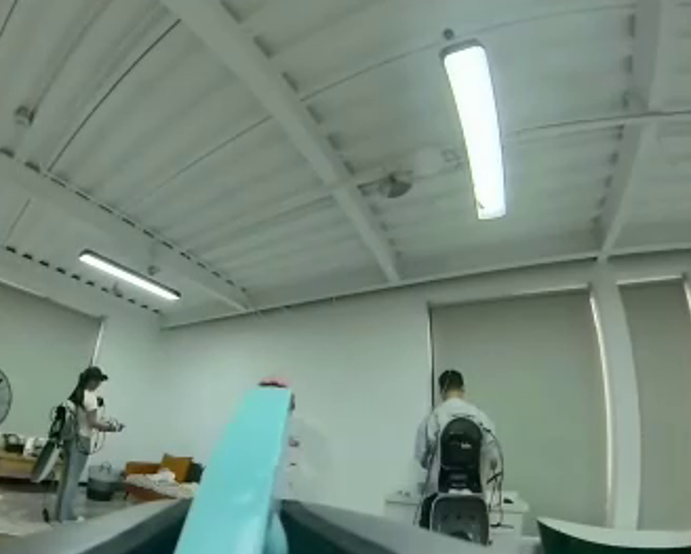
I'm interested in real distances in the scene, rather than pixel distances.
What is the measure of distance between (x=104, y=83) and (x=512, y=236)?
3210 mm

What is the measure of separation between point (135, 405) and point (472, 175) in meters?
4.887

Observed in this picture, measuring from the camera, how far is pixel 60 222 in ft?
7.768

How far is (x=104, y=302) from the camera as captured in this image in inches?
147.36

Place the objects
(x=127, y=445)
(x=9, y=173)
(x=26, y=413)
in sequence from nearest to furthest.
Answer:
(x=9, y=173), (x=26, y=413), (x=127, y=445)

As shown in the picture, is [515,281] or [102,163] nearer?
[102,163]

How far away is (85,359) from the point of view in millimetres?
3367

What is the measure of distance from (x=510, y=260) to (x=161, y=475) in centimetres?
447.8

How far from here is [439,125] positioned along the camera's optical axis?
1940 millimetres

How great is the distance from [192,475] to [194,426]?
0.645 m

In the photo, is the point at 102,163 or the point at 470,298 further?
the point at 470,298

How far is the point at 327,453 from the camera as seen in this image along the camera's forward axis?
2.825 meters

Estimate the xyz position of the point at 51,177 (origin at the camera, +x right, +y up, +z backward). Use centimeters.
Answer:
(-224.1, 95.2, -187.8)

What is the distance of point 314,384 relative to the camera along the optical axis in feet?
10.608

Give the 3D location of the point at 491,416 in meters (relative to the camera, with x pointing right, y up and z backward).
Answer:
(1.325, -1.127, -2.635)

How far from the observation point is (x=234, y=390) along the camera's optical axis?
351.6 centimetres

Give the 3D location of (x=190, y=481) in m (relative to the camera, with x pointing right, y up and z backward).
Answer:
(-1.784, -2.480, -3.024)

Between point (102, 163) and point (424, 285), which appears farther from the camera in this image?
point (424, 285)

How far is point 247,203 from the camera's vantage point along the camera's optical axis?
2487 millimetres

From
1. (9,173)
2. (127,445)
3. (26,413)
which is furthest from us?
(127,445)

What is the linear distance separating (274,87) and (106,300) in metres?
4.011

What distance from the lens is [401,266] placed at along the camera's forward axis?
3.287m

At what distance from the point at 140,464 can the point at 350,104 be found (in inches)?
172.84
